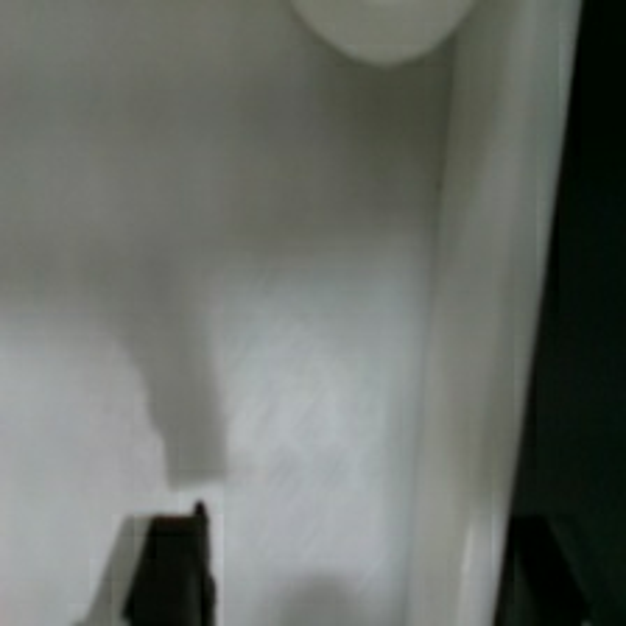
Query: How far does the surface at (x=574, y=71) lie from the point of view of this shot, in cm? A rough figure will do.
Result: 8
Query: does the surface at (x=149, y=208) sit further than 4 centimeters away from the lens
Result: yes
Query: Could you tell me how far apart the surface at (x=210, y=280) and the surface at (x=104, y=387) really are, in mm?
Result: 25
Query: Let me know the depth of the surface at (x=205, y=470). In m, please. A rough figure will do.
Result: 0.10
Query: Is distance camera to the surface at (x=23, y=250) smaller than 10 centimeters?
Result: yes
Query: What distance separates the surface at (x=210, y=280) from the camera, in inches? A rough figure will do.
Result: 3
